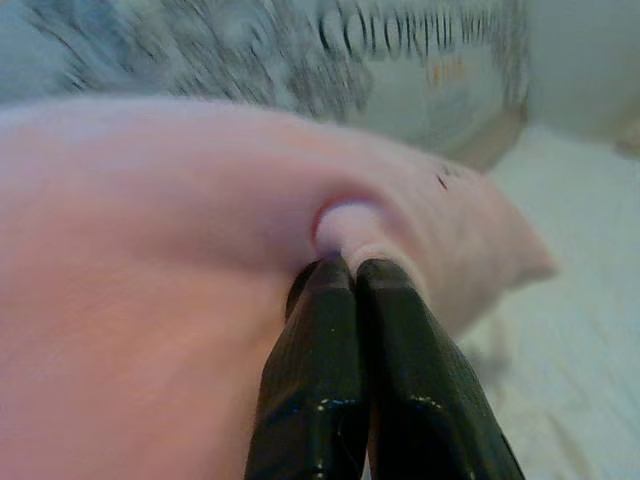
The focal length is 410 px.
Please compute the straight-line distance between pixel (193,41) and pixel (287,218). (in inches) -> 11.1
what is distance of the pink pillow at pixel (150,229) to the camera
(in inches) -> 4.1
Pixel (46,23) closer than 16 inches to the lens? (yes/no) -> Yes
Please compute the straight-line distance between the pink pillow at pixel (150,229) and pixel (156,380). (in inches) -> 1.5
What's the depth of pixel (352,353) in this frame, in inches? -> 2.4
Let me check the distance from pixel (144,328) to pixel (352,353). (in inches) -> 2.1
